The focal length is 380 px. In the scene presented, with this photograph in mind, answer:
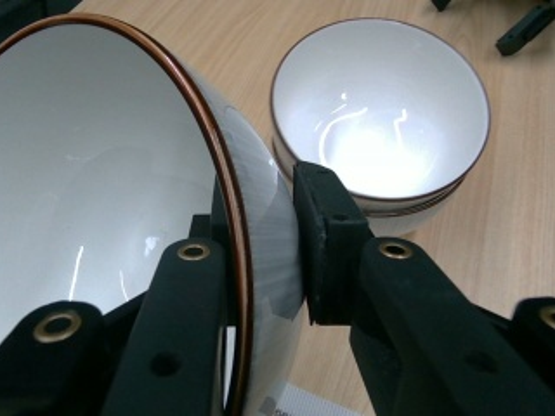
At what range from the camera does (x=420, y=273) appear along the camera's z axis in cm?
7.1

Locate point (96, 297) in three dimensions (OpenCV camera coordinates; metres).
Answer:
(-0.085, 0.042, 0.171)

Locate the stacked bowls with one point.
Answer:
[380, 108]

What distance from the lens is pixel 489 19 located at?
0.387 meters

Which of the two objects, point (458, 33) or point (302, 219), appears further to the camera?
point (458, 33)

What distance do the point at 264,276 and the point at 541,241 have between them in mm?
242

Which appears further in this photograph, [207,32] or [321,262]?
[207,32]

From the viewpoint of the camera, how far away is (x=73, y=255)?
17.1cm

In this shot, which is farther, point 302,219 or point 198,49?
point 198,49

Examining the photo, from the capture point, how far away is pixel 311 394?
0.686ft

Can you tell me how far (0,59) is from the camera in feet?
0.411

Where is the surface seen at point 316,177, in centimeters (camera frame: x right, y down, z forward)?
(1.0, -0.8, 10.5)

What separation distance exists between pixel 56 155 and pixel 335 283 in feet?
0.458

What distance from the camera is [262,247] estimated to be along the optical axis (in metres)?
0.080

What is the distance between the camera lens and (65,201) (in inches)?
6.58

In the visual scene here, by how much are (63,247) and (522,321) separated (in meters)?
0.176

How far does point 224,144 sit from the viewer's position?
3.16 inches

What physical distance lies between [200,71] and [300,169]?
0.307 metres
